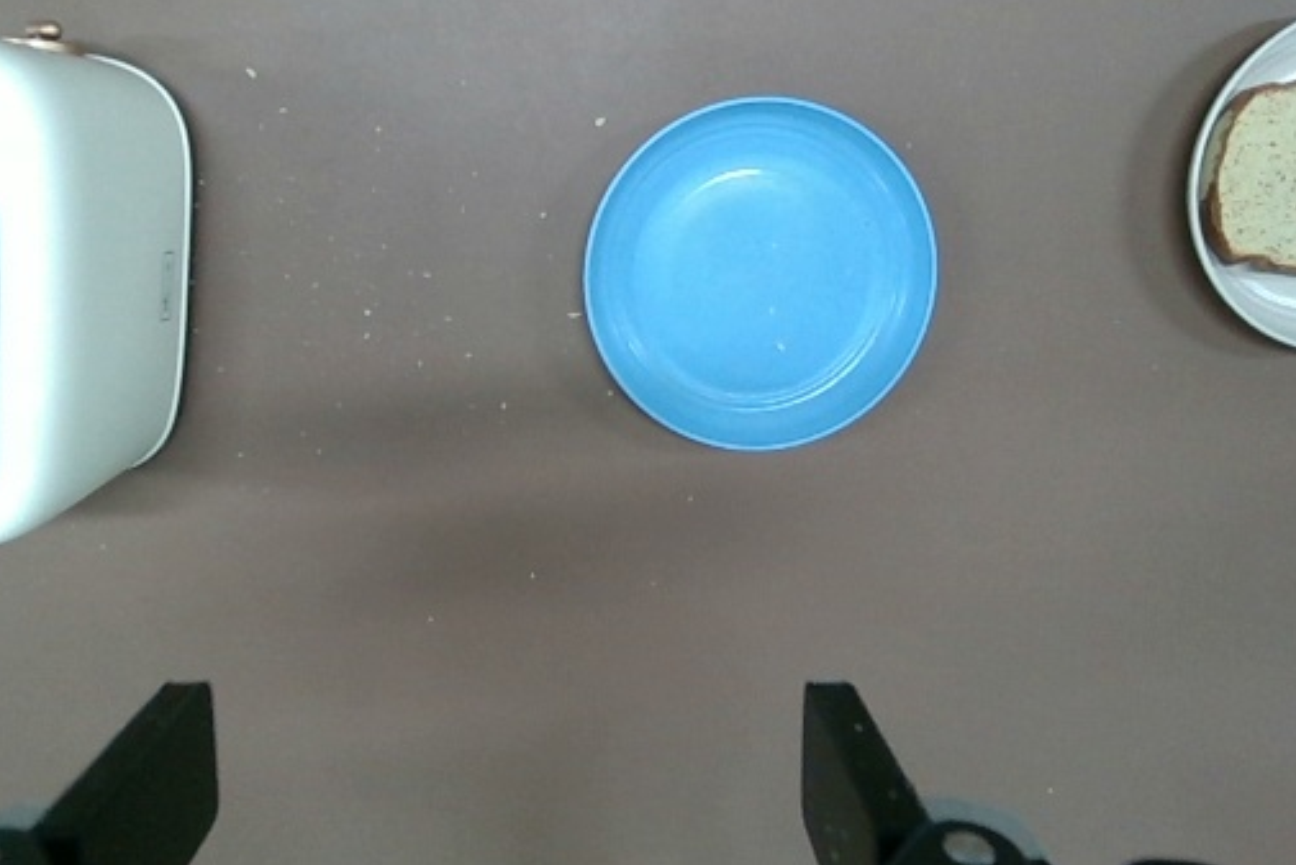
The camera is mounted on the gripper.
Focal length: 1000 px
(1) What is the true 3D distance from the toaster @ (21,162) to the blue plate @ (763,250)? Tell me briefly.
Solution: I get 14.7 in.
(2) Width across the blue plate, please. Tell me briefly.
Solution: I'd say 7.8 in.
